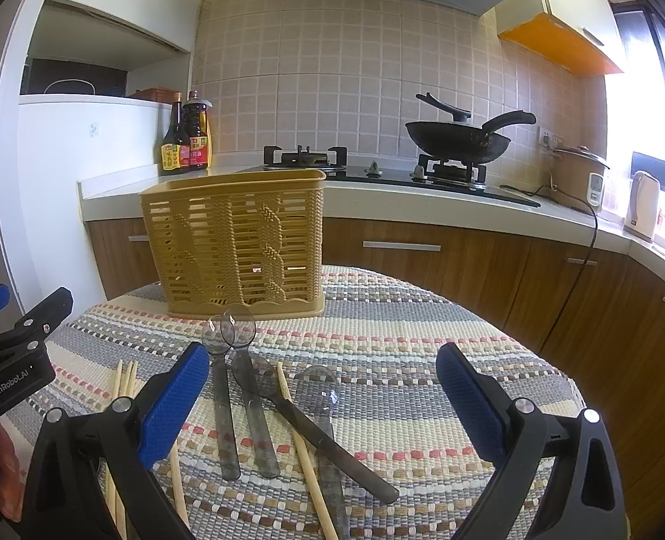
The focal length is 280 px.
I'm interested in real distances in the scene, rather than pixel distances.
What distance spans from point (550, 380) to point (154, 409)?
30.4 cm

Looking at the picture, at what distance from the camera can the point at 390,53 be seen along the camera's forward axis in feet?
2.59

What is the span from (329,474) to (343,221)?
38.1 centimetres

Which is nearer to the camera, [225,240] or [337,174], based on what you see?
[225,240]

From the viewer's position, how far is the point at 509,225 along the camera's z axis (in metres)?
0.45

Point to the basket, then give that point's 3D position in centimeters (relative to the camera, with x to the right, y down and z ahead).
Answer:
(234,238), at (-9.0, -2.9, 24.6)

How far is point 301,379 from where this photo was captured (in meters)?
0.22

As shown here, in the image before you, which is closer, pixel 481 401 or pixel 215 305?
pixel 481 401

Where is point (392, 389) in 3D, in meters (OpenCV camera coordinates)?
(0.049, 0.097, 0.209)

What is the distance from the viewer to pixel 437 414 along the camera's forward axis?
184mm

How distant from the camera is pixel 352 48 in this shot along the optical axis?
0.79m

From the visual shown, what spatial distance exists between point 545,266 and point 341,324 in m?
0.52

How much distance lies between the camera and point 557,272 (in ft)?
1.65

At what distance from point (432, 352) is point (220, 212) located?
0.23 metres

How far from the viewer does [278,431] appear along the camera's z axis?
171 millimetres

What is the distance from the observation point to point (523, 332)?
582mm

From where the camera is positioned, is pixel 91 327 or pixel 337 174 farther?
pixel 337 174

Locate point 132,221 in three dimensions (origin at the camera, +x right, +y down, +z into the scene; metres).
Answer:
(-0.403, -0.098, 0.456)
